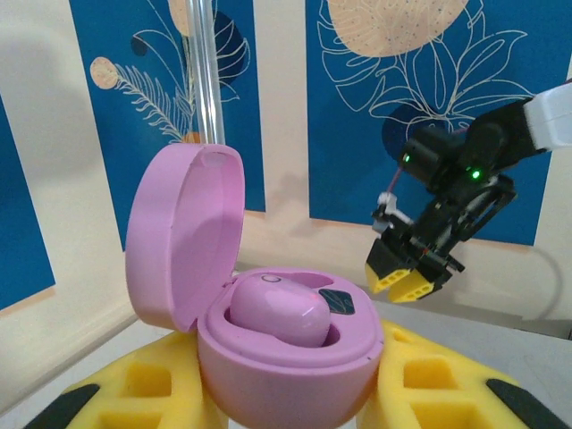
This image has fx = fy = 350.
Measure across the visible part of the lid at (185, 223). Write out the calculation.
Physical size ≈ 3.8 cm
Endpoints: (171, 329), (196, 144)
Size in pixels = √((196 - 171)² + (329 - 144)²) = 187 px
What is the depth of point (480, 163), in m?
0.366
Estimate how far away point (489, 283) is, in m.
0.646
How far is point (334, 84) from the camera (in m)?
0.669
